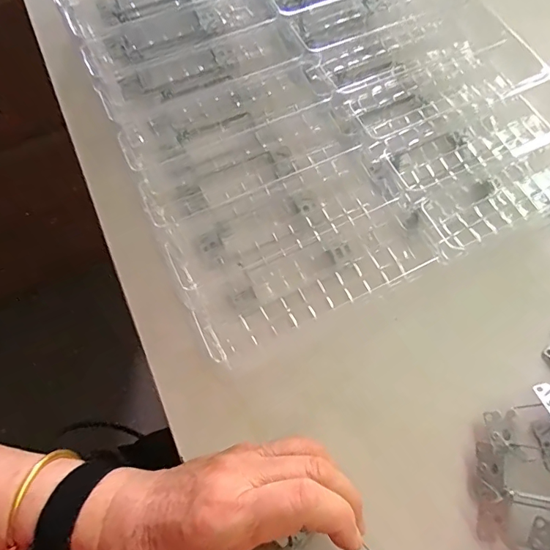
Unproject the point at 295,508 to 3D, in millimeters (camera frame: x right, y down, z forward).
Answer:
(11, 115, 209)

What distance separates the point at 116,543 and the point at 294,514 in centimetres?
10.4

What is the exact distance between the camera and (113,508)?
25.8cm

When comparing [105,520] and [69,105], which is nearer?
[105,520]

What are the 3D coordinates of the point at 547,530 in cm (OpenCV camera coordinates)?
(17.1, 16.0, 24.4)

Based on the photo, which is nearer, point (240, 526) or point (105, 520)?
point (240, 526)

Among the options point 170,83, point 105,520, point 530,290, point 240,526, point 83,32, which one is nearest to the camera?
point 240,526

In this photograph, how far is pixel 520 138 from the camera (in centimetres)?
33.1

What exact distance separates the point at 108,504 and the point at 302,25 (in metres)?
0.404

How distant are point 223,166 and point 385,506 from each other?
289 millimetres

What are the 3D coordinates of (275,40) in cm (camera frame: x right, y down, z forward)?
(0.4, -21.7, 40.6)

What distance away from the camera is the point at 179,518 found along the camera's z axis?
0.228 meters

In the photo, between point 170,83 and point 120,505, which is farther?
point 170,83

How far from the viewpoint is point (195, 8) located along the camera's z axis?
423 mm

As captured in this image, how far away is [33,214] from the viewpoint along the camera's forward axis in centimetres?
37.9

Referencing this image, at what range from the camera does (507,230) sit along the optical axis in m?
0.302

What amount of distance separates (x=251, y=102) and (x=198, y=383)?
24.0 cm

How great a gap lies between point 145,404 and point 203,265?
0.655 feet

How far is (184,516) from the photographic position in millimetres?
226

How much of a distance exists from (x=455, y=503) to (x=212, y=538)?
0.160m

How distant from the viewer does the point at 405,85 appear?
0.363 meters

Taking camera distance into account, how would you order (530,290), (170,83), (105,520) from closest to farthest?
(105,520), (530,290), (170,83)

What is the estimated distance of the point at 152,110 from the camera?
1.204 feet
